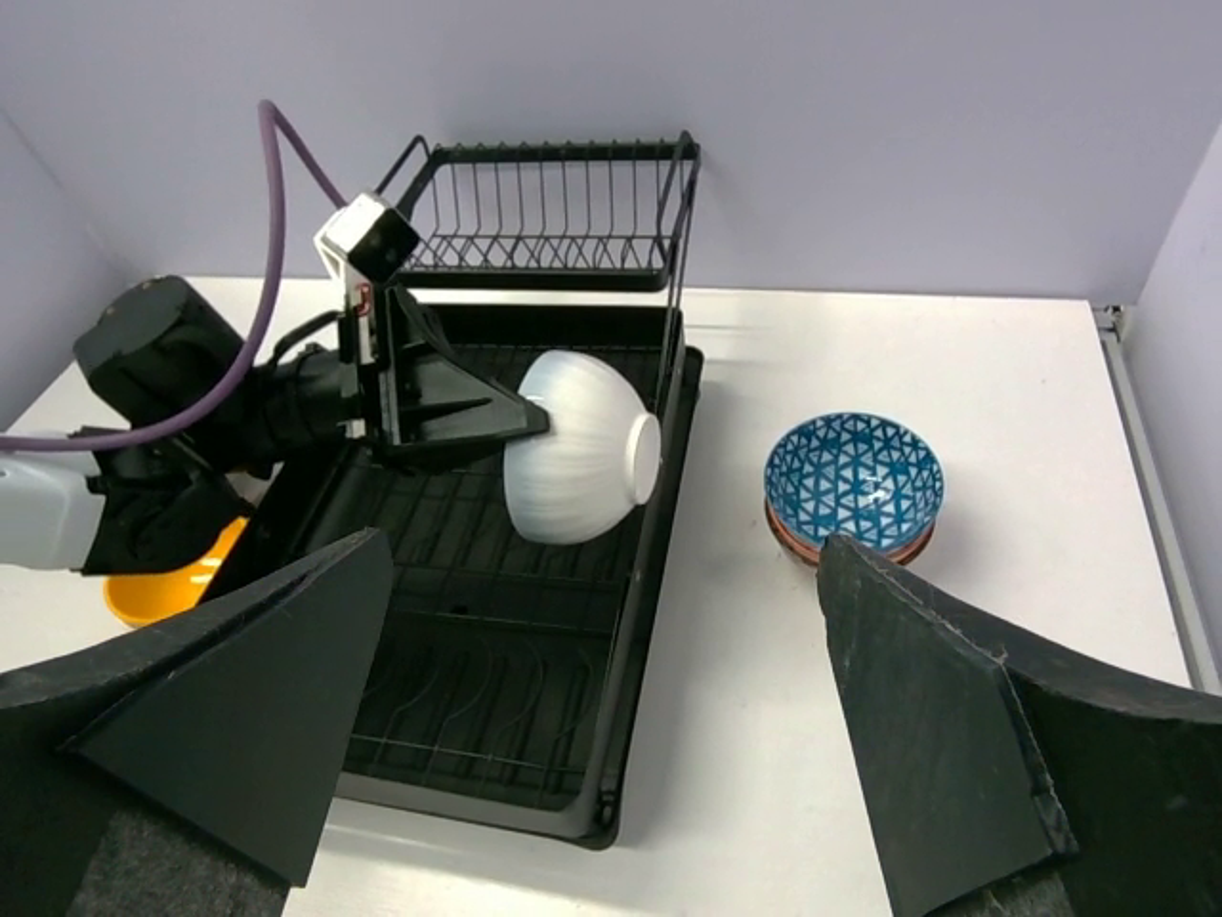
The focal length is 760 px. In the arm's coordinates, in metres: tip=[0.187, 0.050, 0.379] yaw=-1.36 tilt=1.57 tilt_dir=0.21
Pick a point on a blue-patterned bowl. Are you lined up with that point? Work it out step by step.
Blue-patterned bowl: at (860, 476)
Where the gripper would land, going straight down: (715, 900)
Gap right in the picture: about 0.126 m
Gap up in the picture: about 0.265 m
Picture right, in the arm's axes = (cos(yaw), sin(yaw)) = (cos(-1.36), sin(-1.36)) = (0.209, -0.978)
Picture up, in the arm's axes = (-sin(yaw), cos(yaw)) = (0.978, 0.209)
Move = gap right * picture right + gap up * picture up = 0.126 * (0.209, -0.978) + 0.265 * (0.978, 0.209) = (0.286, -0.068) m
Goal = tip + move = (0.187, 0.050) + (0.286, -0.068) = (0.473, -0.018) m
Length of the move = sqrt(0.286^2 + (-0.068)^2) = 0.294 m
Lined up (within 0.02 m)? 0.294 >= 0.02, so no
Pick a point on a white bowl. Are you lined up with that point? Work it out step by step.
White bowl: at (575, 478)
Where the gripper would land, going straight down: (715, 900)
Gap right in the picture: about -0.054 m
Gap up in the picture: about 0.174 m
Picture right, in the arm's axes = (cos(yaw), sin(yaw)) = (cos(-1.36), sin(-1.36)) = (0.209, -0.978)
Picture up, in the arm's axes = (-sin(yaw), cos(yaw)) = (0.978, 0.209)
Move = gap right * picture right + gap up * picture up = -0.054 * (0.209, -0.978) + 0.174 * (0.978, 0.209) = (0.159, 0.089) m
Goal = tip + move = (0.187, 0.050) + (0.159, 0.089) = (0.346, 0.139) m
Length of the move = sqrt(0.159^2 + 0.089^2) = 0.182 m
Lined up (within 0.02 m)? 0.182 >= 0.02, so no
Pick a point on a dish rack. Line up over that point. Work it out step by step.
Dish rack: at (503, 692)
Where the gripper would land, going straight down: (715, 900)
Gap right in the picture: about -0.134 m
Gap up in the picture: about 0.122 m
Picture right, in the arm's axes = (cos(yaw), sin(yaw)) = (cos(-1.36), sin(-1.36)) = (0.209, -0.978)
Picture up, in the arm's axes = (-sin(yaw), cos(yaw)) = (0.978, 0.209)
Move = gap right * picture right + gap up * picture up = -0.134 * (0.209, -0.978) + 0.122 * (0.978, 0.209) = (0.091, 0.157) m
Goal = tip + move = (0.187, 0.050) + (0.091, 0.157) = (0.278, 0.207) m
Length of the move = sqrt(0.091^2 + 0.157^2) = 0.181 m
Lined up before moving (within 0.02 m)? 0.181 >= 0.02, so no
